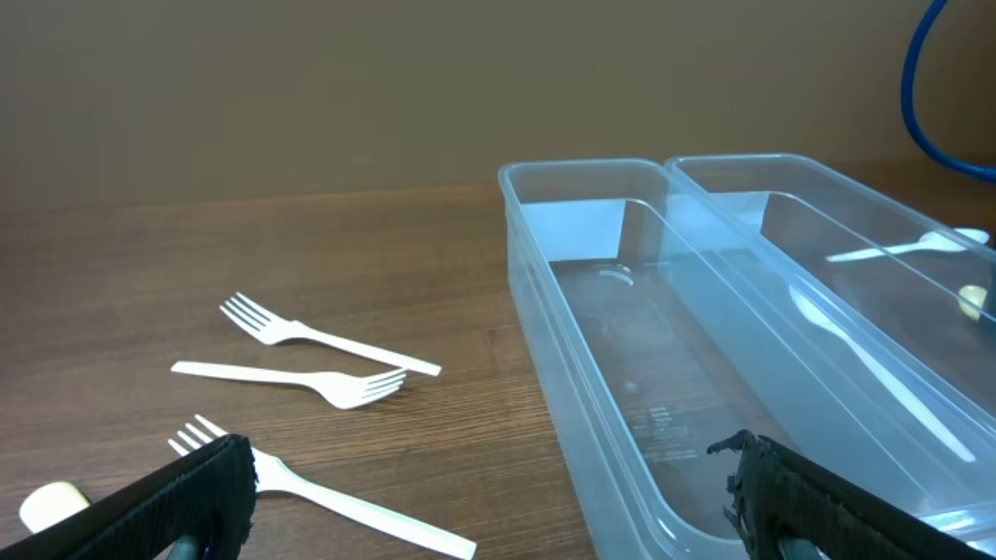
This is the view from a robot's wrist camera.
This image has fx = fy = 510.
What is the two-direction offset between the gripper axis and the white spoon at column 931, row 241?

0.277 m to the right, 0.046 m down

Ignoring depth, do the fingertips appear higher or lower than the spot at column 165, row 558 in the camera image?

higher

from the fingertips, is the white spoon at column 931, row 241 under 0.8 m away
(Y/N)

Y

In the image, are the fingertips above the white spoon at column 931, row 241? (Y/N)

N

